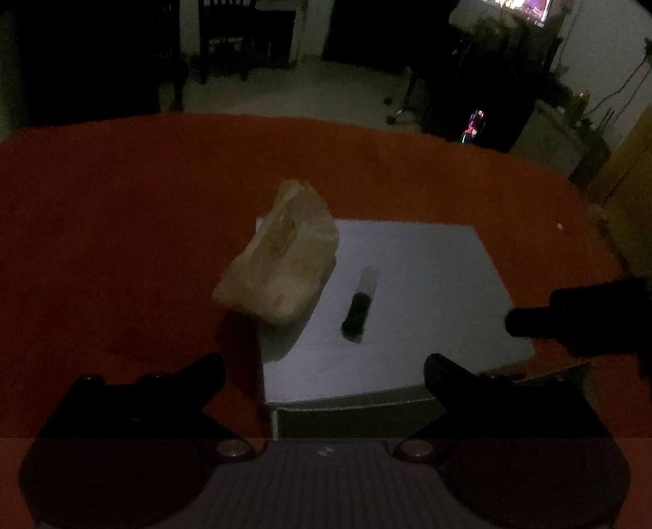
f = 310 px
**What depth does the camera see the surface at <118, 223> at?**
40.0 cm

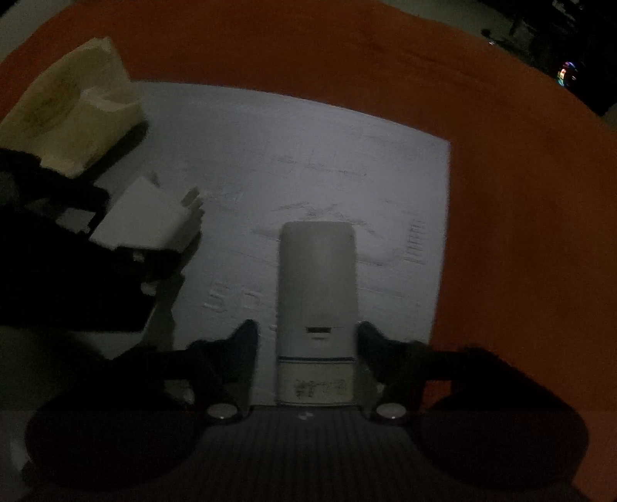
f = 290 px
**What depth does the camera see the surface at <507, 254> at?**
21.8 cm

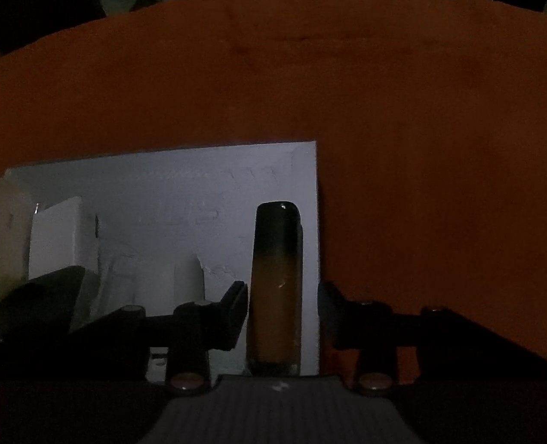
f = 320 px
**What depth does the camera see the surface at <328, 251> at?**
24.0 cm

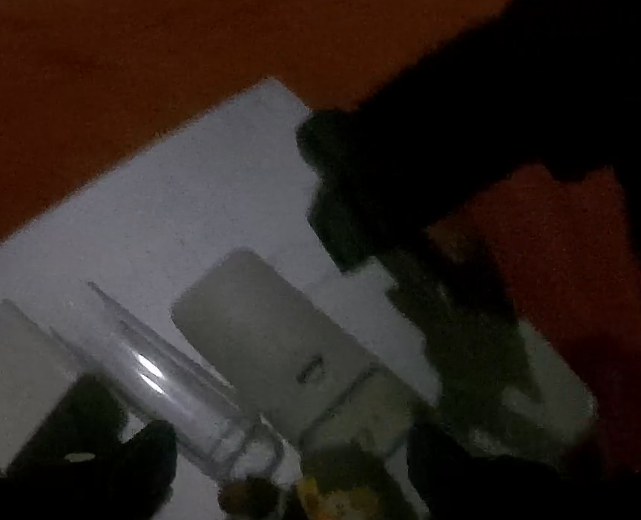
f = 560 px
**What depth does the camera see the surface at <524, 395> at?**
21.9 cm

